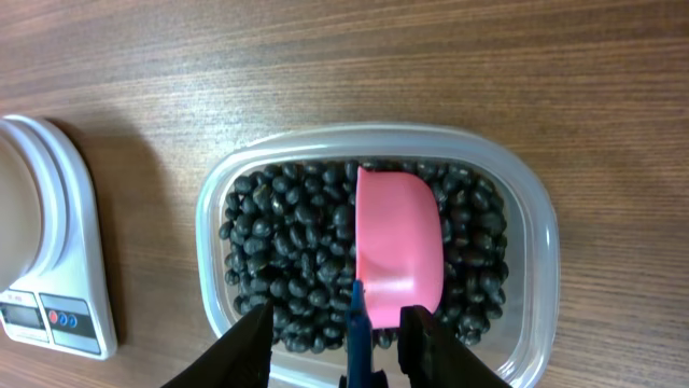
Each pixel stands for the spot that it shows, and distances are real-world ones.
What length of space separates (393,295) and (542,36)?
0.151 metres

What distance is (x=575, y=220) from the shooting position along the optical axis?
0.597 feet

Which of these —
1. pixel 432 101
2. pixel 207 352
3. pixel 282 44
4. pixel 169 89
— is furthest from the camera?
pixel 169 89

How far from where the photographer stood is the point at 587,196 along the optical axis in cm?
17.9

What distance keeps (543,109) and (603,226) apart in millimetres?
68

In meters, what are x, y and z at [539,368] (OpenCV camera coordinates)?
(0.077, 0.067, 0.133)

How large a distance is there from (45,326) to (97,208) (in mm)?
130

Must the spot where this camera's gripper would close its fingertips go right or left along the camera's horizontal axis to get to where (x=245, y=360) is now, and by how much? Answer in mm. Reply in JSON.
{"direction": "left", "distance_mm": 19}

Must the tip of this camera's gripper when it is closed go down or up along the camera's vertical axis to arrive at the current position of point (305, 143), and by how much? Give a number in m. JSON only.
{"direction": "up", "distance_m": 0.056}

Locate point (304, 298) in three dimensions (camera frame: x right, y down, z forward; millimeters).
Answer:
(-18, 51, 171)

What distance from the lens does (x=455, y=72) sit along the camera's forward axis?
0.194 meters

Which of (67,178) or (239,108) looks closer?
(239,108)

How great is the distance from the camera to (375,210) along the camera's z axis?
0.146 meters

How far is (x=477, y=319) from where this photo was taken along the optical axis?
16.0 centimetres

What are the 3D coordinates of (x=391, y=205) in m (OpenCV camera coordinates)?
(0.021, 0.005, 0.147)

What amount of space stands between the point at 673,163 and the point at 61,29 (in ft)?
1.444

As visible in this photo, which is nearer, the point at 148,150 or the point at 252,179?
the point at 252,179

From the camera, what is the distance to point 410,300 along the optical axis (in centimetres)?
14.0

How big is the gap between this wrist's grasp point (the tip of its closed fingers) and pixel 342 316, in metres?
0.079

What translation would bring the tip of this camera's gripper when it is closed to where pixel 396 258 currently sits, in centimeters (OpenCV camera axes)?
(2.2, -0.9, 4.2)

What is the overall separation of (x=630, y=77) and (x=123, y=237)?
0.369 m

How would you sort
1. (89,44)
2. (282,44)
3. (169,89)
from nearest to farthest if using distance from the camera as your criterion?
(282,44)
(169,89)
(89,44)

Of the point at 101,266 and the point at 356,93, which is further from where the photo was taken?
the point at 101,266

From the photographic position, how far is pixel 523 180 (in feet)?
0.406

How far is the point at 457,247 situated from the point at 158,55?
25.5 centimetres

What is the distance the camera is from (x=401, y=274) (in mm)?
137

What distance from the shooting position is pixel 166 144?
10.75 inches
